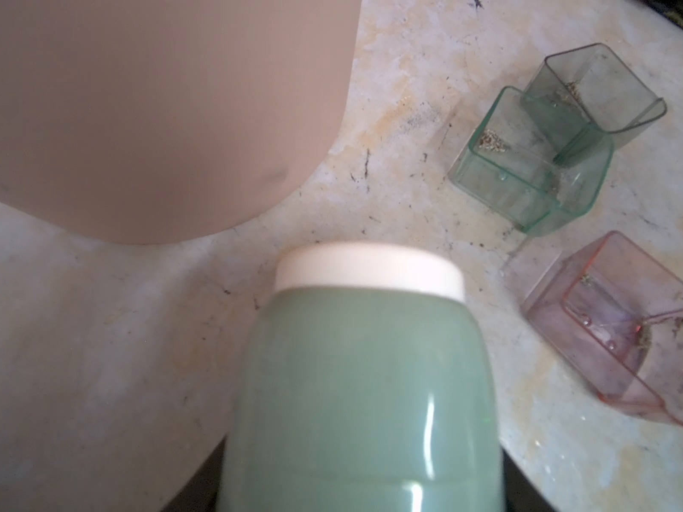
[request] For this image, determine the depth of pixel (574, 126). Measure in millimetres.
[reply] 154
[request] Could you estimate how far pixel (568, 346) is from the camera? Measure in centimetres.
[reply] 13
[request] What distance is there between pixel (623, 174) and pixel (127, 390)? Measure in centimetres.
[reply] 29
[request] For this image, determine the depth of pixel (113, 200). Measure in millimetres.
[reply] 103
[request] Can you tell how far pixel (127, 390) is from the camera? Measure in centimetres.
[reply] 12
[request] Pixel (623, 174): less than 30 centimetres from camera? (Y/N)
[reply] Y
